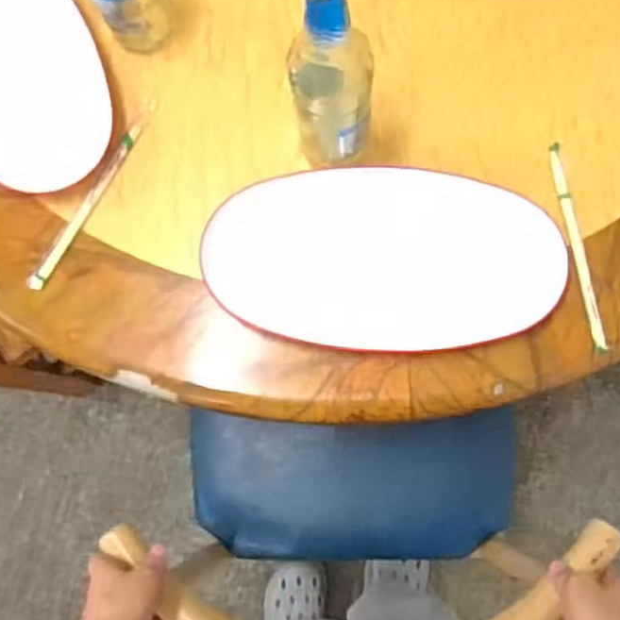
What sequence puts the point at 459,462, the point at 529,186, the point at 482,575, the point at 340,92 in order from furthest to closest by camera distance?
1. the point at 482,575
2. the point at 459,462
3. the point at 529,186
4. the point at 340,92

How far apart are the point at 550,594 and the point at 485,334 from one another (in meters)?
0.242

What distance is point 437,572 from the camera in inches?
55.09

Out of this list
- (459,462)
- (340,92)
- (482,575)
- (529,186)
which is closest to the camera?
(340,92)

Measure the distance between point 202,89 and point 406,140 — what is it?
0.729ft

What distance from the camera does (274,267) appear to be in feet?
2.351

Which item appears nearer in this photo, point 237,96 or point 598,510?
point 237,96

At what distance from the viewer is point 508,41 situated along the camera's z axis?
30.26 inches

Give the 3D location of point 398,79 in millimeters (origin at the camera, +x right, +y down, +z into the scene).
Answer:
(94, -244, 762)

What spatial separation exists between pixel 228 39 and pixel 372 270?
0.979ft

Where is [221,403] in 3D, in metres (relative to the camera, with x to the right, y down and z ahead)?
(-0.086, 0.091, 0.722)

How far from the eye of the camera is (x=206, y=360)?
28.92 inches

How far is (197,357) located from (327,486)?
40.1cm

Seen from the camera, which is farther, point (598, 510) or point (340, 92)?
point (598, 510)

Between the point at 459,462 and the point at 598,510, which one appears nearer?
the point at 459,462

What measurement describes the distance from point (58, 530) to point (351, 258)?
103.8cm

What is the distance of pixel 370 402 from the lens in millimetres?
713

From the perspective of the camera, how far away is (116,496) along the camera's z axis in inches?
57.93

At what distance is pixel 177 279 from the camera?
74.5 cm

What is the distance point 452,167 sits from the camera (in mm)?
744

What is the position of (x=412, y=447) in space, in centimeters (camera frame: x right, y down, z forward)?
(15.0, 19.9, 106.1)

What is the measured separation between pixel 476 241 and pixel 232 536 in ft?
1.839

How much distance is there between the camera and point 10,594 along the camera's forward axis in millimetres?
1458
